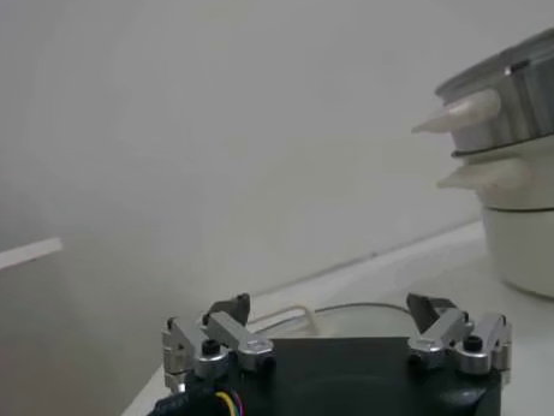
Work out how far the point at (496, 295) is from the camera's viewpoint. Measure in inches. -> Depth: 15.5 in.
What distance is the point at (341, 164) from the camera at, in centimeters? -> 70.7 cm or so.
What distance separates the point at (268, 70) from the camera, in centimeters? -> Estimated at 70.0 cm.
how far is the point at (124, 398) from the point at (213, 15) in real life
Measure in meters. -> About 0.746 m.
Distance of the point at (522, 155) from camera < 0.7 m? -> yep
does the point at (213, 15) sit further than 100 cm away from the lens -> nope
